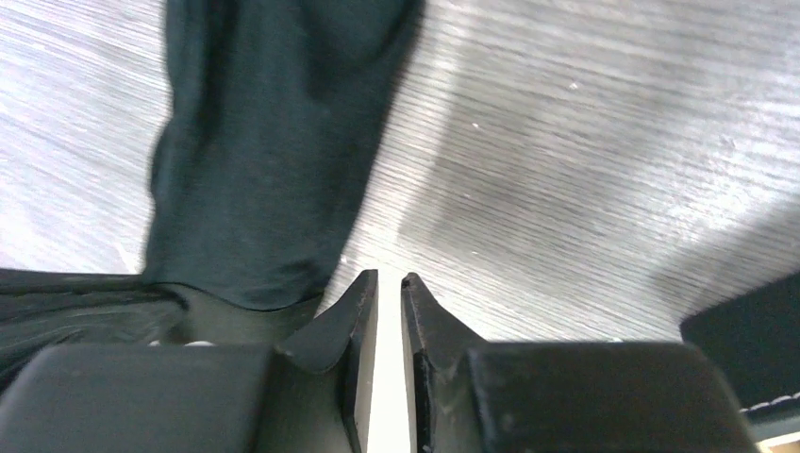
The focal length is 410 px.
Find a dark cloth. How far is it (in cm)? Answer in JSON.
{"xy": [284, 66], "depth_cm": 14.9}
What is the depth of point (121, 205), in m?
0.242
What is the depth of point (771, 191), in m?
0.115
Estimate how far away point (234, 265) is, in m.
0.169
